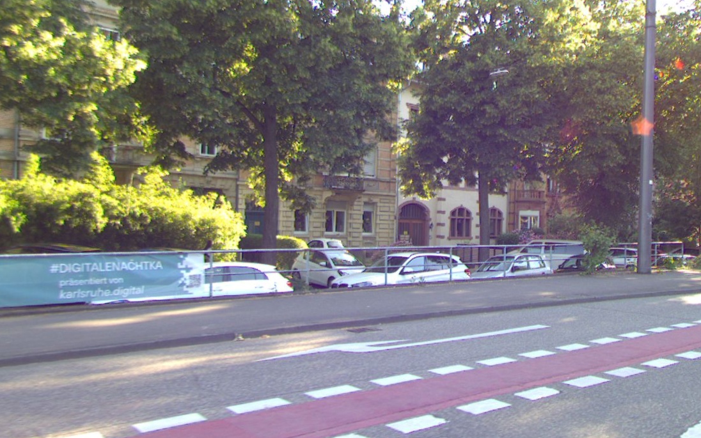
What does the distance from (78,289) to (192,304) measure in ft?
5.63

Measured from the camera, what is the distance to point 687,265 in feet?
68.8

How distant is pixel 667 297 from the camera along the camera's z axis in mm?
13236

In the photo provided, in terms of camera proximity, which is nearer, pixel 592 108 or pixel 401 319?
pixel 401 319

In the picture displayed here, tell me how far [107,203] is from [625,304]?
19.7m

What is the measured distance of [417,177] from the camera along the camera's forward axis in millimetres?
29497

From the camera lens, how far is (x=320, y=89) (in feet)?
64.5

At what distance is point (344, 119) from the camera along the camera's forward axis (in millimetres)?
19209

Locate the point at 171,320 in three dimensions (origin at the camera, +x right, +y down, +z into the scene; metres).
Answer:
(-2.55, 1.39, 9.40)

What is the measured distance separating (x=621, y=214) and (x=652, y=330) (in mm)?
25748

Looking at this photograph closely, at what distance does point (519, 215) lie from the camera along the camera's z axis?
49.6 m

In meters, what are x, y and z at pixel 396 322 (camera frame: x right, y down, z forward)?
(0.73, 1.54, 9.81)

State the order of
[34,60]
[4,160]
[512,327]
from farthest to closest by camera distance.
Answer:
[4,160] > [34,60] > [512,327]

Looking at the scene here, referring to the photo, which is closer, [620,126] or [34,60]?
[34,60]

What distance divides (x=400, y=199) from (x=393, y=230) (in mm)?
2168

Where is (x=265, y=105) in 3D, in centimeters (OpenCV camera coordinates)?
(-288, -377, 2222)

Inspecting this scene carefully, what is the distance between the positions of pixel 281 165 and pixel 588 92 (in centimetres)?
1284

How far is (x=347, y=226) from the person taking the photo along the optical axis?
40221mm

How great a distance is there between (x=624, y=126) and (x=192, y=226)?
19.0 m

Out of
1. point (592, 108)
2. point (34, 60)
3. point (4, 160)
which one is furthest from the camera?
point (4, 160)

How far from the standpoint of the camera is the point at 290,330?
9.22m

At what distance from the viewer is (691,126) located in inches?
1364

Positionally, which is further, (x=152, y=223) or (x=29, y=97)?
(x=152, y=223)
